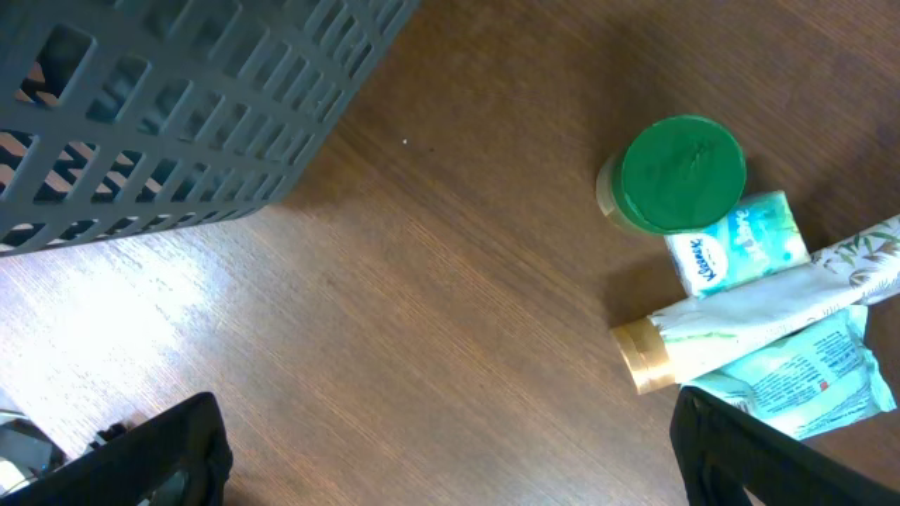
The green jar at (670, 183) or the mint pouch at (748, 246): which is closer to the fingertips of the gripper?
green jar

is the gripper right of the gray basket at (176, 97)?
Yes

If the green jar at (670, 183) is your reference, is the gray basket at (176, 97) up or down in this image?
up

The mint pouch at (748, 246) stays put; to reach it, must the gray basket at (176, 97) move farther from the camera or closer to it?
farther

